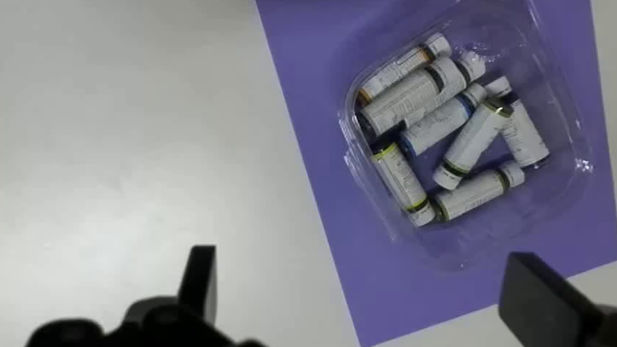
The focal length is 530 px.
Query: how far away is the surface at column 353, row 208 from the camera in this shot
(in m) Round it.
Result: 0.46
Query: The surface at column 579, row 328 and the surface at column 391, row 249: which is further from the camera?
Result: surface at column 391, row 249
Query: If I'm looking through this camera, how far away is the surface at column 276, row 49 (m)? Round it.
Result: 0.42
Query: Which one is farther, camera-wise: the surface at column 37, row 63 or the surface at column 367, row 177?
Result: surface at column 367, row 177
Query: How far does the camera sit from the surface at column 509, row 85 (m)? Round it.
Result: 0.45
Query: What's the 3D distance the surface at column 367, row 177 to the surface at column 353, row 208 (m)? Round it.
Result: 0.03
